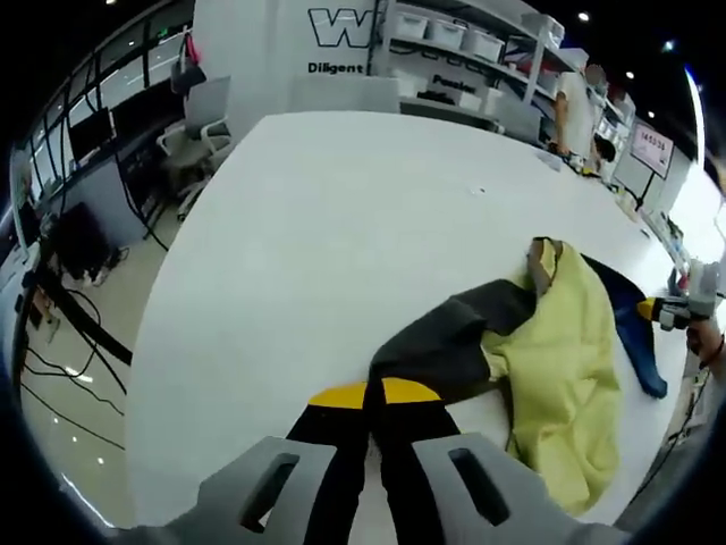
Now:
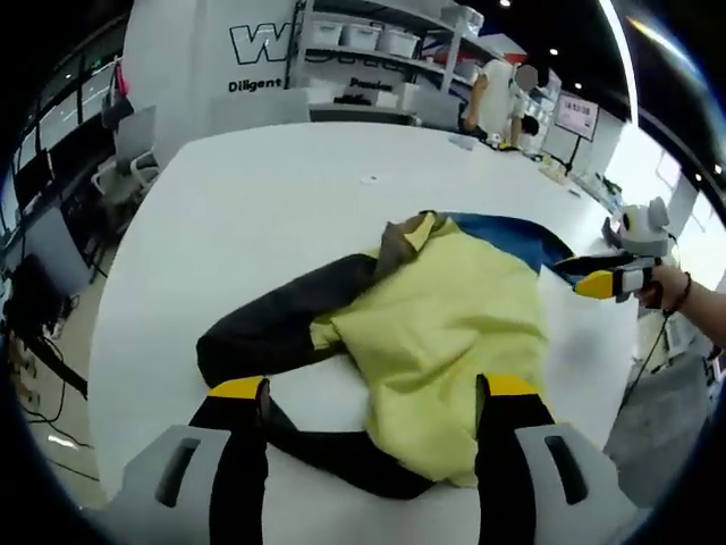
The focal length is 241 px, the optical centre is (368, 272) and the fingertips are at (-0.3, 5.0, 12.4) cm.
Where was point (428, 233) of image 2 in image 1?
[553, 263]
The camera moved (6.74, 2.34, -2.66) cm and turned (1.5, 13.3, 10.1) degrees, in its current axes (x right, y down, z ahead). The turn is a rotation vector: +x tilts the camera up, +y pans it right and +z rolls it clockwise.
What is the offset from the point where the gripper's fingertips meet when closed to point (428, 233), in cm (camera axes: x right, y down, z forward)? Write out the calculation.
In image 1: (553, 263)
Lens distortion: too large to triangulate
Depth ≈ 30.9 cm
Right of the camera ≈ 7.9 cm
Down from the camera ≈ -5.2 cm
Offset = (right, down, depth) − fingertips = (7.9, -5.2, 30.9) − (-0.3, 5.0, 12.4) = (8.2, -10.2, 18.5) cm
Is that point where the fingertips would close? no
